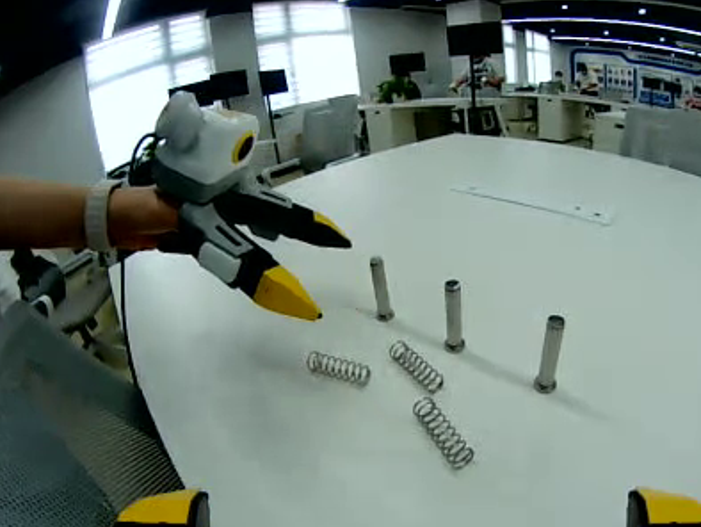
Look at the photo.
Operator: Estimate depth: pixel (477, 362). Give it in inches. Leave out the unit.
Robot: 10.6
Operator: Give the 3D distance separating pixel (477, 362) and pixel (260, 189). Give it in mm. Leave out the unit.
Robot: 240
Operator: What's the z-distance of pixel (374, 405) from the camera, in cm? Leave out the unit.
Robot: 25.3
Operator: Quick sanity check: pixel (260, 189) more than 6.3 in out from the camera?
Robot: Yes.
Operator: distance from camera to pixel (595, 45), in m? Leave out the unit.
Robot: 5.424
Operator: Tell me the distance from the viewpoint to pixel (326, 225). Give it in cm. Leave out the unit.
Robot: 32.8
